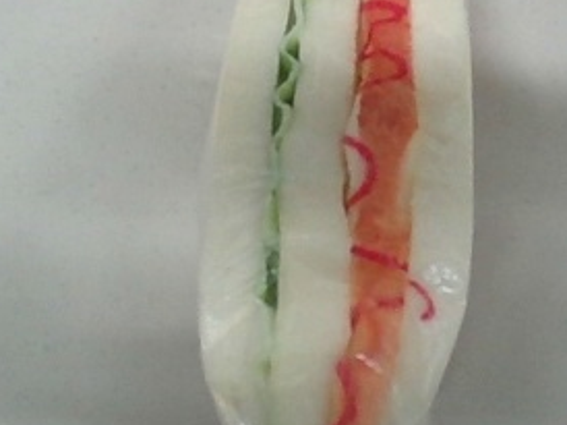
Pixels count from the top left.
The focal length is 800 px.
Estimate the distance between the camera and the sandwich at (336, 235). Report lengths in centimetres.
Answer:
~14.3 centimeters
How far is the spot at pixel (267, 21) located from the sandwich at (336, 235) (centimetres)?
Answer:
~5.6 centimeters
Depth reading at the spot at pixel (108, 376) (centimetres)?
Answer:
~24.6 centimeters
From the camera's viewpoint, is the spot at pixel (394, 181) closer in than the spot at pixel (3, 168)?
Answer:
Yes
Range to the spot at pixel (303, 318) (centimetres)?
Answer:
~13.7 centimeters
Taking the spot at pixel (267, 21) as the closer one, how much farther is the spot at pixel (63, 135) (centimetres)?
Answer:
~4.9 centimeters
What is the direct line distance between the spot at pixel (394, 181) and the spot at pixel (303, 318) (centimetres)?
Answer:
~3.0 centimeters
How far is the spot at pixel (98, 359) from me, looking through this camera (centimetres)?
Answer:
~24.4 centimeters
